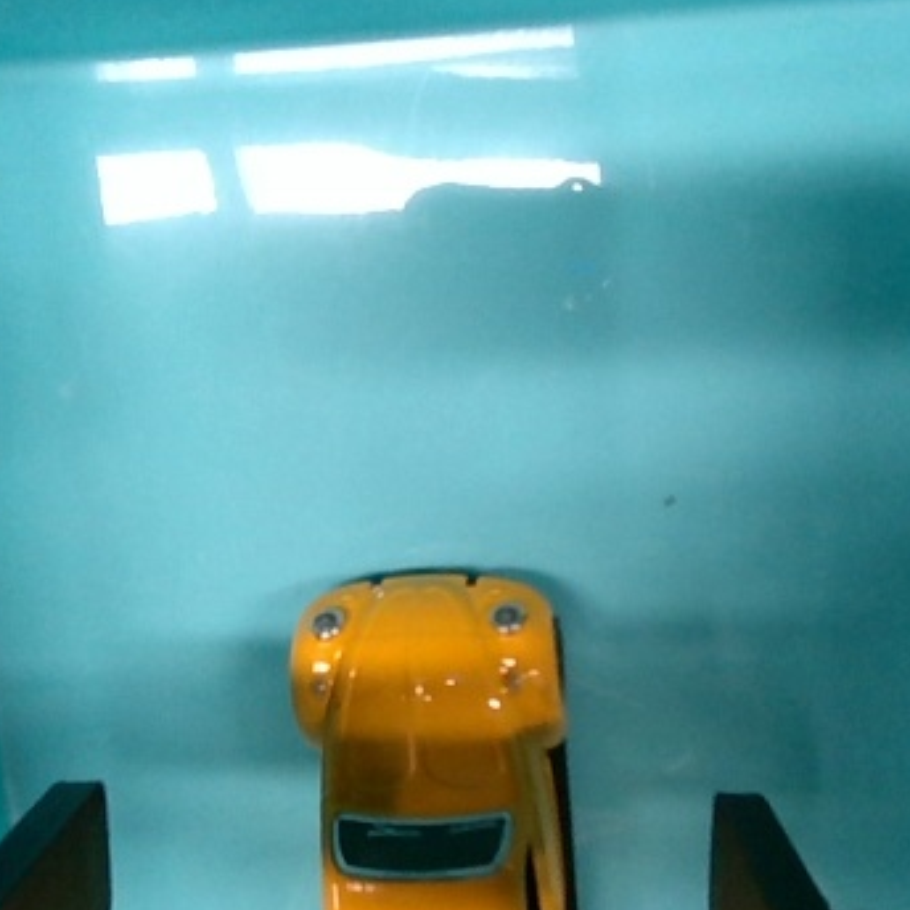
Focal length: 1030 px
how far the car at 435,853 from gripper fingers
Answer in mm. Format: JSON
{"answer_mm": 4}
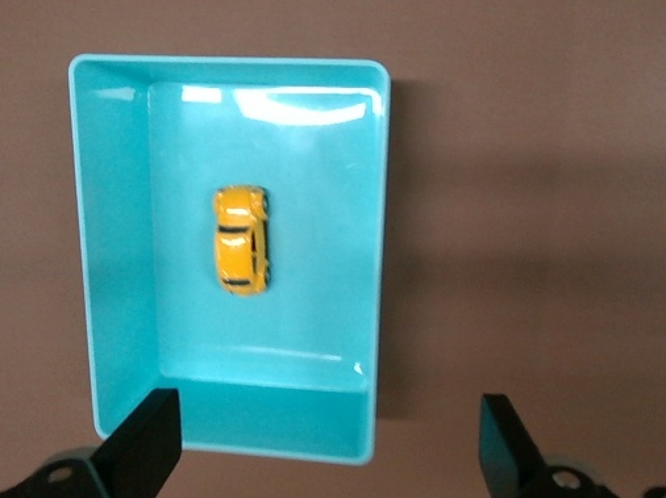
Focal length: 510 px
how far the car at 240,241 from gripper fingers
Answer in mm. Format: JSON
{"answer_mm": 320}
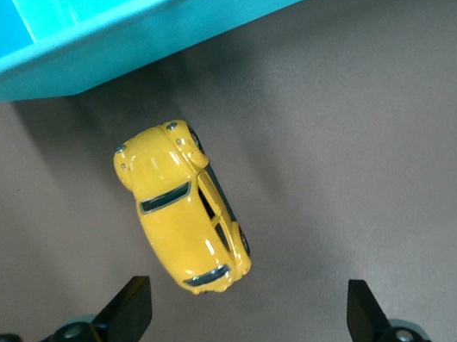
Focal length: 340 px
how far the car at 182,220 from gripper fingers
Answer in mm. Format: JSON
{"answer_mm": 52}
